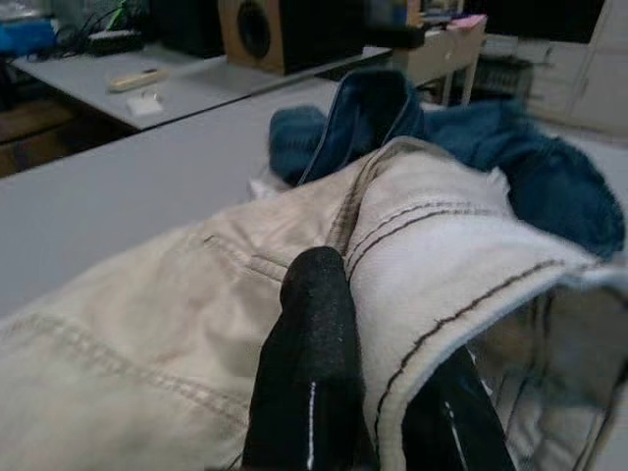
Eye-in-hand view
Prompt: Would you say the surface at x=315, y=86 or the surface at x=264, y=359 is farther from the camera?
Response: The surface at x=315, y=86

Prompt: Estimate how far from the lens the surface at x=580, y=223 is. In cm, please. No need to be exact.
Response: 36cm

Prompt: How much farther away does the surface at x=620, y=218 sit than the surface at x=410, y=261 (cm)? No need to be exact.
Response: 29cm

Prompt: distance camera the surface at x=620, y=252
In cm, please. No need to be exact.
Response: 36cm

Prompt: Can you tell if the surface at x=493, y=157 is more than 100cm away from the camera? Write 1 for yes and 0 for no.
Response: 0

Prompt: The surface at x=493, y=157 from the surface at x=264, y=359, distance (cm)? No need to be exact.
Response: 39cm

Prompt: How distant is the surface at x=580, y=223 from the surface at x=410, y=261 (cm)? No need to be exact.
Response: 37cm

